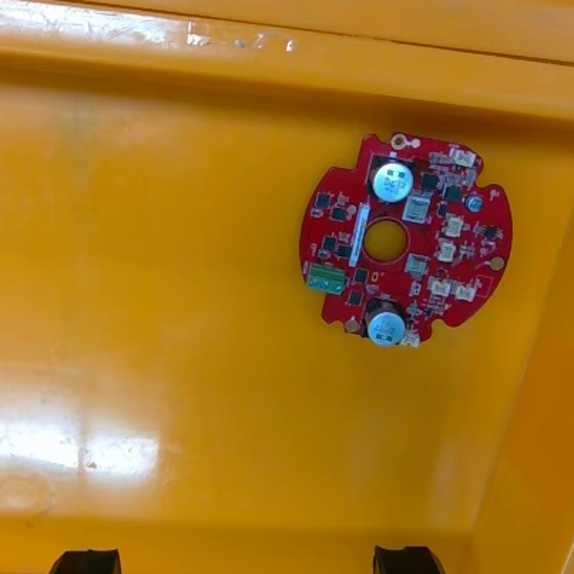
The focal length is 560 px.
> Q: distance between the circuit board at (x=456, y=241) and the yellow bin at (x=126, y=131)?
Roughly 14.8 cm in a straight line.
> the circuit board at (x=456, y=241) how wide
Looks like 9.1 cm.
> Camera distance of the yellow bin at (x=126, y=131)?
Looks like 23.2 cm.
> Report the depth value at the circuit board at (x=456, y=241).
About 24.2 cm from the camera.
